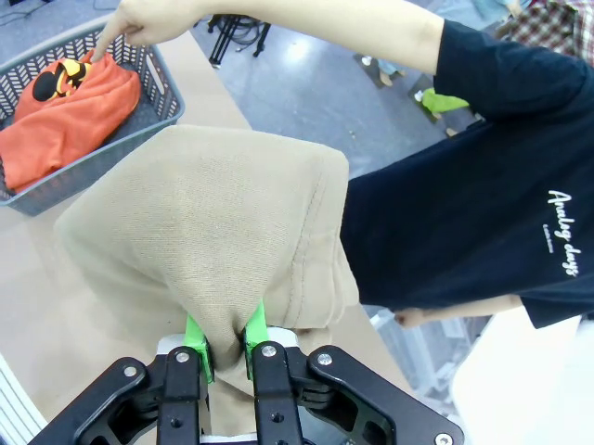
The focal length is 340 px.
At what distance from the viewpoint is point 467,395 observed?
56.5 cm

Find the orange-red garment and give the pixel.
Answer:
(65, 106)

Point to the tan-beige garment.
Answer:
[214,223]
